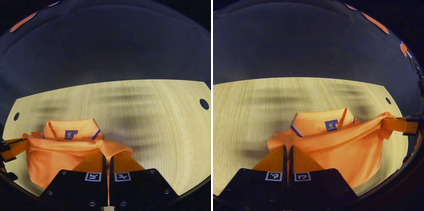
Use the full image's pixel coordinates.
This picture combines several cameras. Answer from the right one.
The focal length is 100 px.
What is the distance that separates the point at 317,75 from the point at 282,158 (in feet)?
1.062

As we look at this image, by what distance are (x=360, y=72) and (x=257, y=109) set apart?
0.450 m

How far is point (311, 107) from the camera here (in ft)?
0.837

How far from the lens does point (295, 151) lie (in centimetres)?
11.6

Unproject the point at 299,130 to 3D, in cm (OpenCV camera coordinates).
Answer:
(-4.0, 6.4, 19.7)

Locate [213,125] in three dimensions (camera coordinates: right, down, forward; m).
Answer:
(-0.261, 0.060, 0.117)

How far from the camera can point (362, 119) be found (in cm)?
29.3

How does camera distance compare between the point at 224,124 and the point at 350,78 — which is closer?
the point at 224,124

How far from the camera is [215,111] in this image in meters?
0.143

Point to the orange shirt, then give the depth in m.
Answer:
(343, 146), 0.202 m

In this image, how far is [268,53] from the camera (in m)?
0.196

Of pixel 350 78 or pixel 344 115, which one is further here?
pixel 350 78

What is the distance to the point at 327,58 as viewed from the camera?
27.8 cm

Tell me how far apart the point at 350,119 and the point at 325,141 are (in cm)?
11.5

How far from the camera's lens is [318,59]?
27.1cm

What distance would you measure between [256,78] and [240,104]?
129mm

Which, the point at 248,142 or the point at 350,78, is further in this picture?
the point at 350,78

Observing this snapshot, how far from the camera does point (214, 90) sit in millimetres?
176
